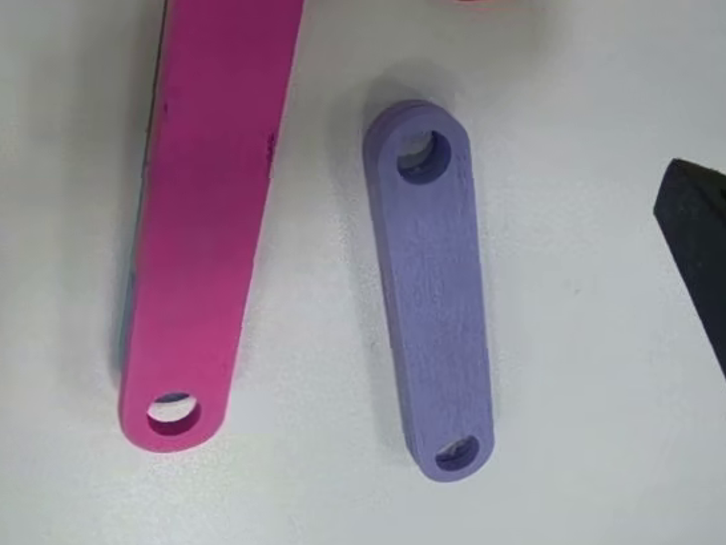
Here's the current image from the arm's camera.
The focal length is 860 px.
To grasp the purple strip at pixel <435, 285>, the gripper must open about 2.0 cm.
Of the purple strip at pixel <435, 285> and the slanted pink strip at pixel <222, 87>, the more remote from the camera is the purple strip.
